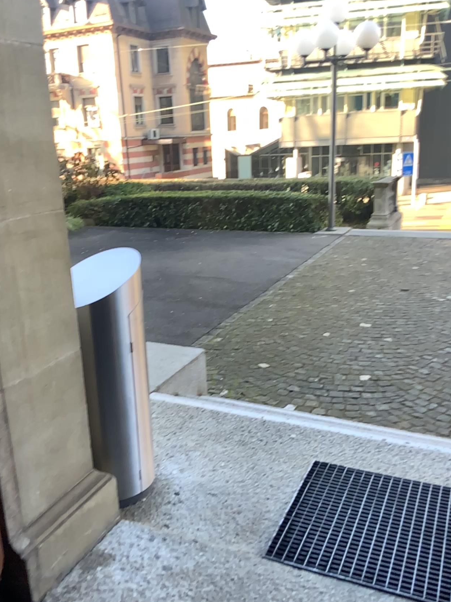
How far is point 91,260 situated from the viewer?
253cm

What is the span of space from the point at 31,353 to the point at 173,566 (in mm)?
926

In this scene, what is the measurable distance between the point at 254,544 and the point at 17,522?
34.6 inches

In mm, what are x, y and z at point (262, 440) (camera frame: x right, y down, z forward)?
(191, 716, 2974)

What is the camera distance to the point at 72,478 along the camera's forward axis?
2.20 metres

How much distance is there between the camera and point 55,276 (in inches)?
78.8

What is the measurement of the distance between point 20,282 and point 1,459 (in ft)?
1.84

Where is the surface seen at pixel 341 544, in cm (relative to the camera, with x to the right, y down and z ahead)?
(43, 91, 217)

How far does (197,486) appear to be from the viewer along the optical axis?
260 centimetres

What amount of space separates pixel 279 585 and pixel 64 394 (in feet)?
3.30

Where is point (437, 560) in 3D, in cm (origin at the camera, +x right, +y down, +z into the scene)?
(75, 92, 207)

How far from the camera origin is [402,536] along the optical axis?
2204mm

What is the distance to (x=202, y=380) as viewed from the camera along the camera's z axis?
4584 mm

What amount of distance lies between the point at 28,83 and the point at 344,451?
214cm

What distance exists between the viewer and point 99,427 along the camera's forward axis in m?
2.34

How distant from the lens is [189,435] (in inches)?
119

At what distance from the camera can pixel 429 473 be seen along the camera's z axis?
2.64 m

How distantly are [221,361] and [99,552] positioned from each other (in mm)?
2900
